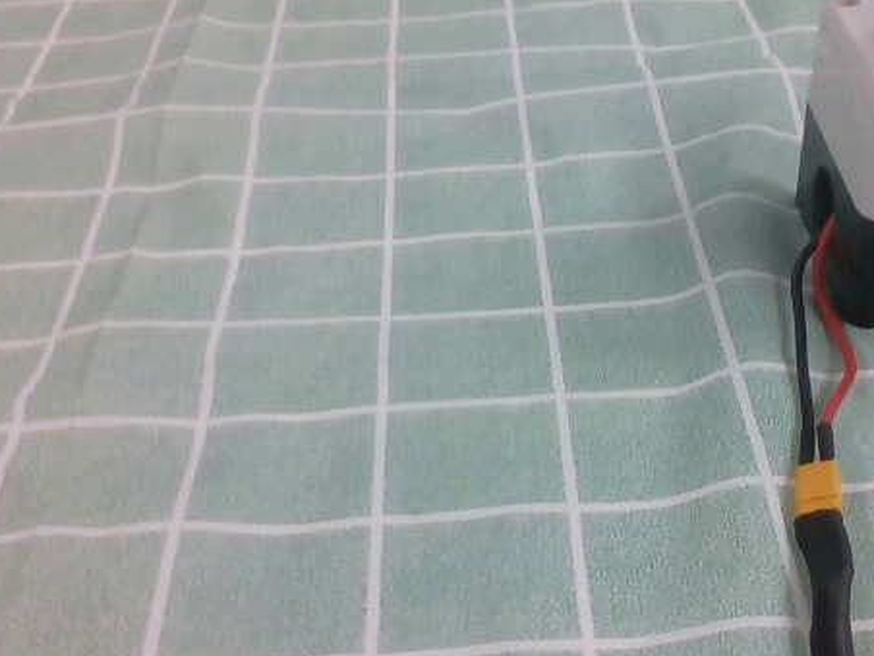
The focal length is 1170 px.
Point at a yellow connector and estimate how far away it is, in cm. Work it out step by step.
Position in the image: (815, 492)
Edge pixels: (793, 489), (842, 489)
Apparent span = 842 - 793 = 49 px
Actual span: about 1.1 cm
Depth = focal length * actual span / apparent span = 1170 * 1.1 / 49 = 26.3 cm
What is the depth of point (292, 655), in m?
0.274
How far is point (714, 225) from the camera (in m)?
0.383
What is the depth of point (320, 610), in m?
0.284
